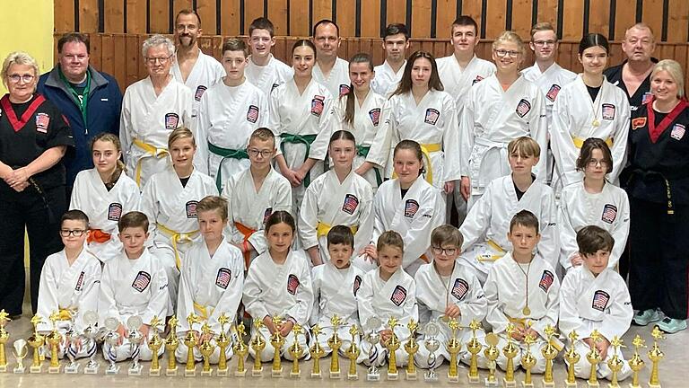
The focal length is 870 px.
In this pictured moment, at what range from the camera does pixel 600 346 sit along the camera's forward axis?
4.62 meters

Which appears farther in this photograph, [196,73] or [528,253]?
[196,73]

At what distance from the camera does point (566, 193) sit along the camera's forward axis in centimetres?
540

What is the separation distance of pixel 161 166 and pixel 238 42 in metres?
0.96

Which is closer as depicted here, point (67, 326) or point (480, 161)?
point (67, 326)

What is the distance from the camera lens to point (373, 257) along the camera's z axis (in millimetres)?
5293

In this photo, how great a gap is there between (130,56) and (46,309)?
2.69m

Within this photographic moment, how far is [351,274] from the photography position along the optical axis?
5.05 metres

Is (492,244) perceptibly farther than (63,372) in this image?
Yes

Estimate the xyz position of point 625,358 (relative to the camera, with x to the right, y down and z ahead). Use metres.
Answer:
(1.60, 0.93, 4.93)

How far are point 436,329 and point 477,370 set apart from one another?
1.18ft

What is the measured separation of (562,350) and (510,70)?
6.27 ft

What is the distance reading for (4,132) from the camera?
5.37 meters

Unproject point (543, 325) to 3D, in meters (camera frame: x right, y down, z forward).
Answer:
(1.10, 0.72, 4.80)

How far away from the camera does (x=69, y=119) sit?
572 centimetres

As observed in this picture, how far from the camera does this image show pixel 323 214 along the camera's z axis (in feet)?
18.1

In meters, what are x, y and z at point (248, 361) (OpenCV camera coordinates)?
(-0.53, 0.92, 4.79)

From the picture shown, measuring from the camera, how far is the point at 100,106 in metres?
5.80

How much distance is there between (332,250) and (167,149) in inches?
58.3

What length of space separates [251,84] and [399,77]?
1061mm

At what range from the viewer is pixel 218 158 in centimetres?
593
